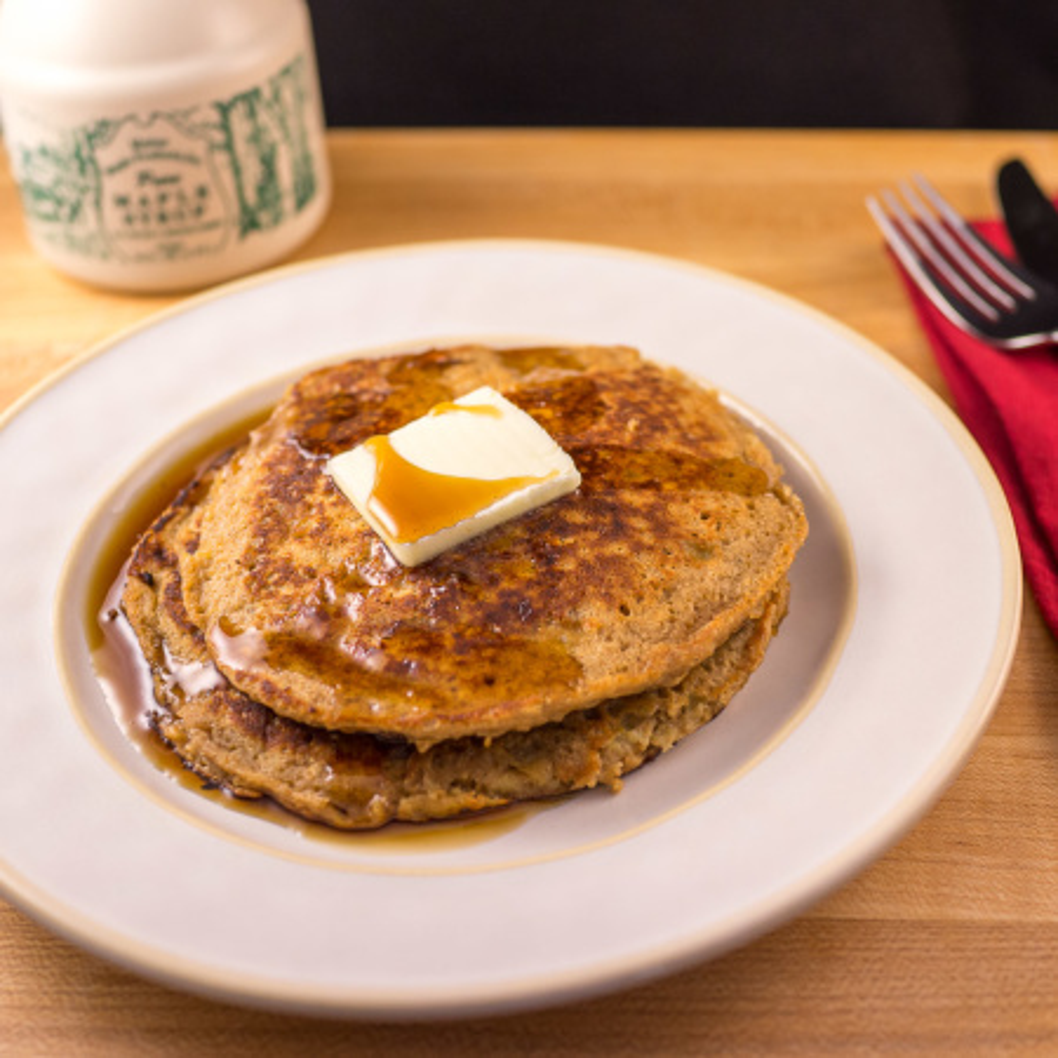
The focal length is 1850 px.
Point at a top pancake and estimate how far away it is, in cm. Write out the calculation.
Location: (499, 586)
Opposite edges: (184, 596), (800, 506)
Size in pixels = √((800 - 184)² + (596 - 506)²) = 623 px
Actual size ≈ 12.6 cm
Distance = focal length × actual size / size in pixels = 1850 × 12.6 / 623 = 37.4 cm
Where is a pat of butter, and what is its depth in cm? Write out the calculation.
Location: (452, 476)
Opposite edges: (351, 499), (560, 450)
Size in pixels = √((560 - 351)² + (499 - 450)²) = 215 px
Actual size ≈ 4.4 cm
Distance = focal length × actual size / size in pixels = 1850 × 4.4 / 215 = 37.9 cm
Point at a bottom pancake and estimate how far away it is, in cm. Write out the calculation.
Location: (377, 760)
Opposite edges: (156, 694), (711, 718)
Size in pixels = √((711 - 156)² + (718 - 694)²) = 556 px
Actual size ≈ 10.7 cm
Distance = focal length × actual size / size in pixels = 1850 × 10.7 / 556 = 35.6 cm
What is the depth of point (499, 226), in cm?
55.0
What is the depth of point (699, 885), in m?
0.324
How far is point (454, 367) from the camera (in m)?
0.431
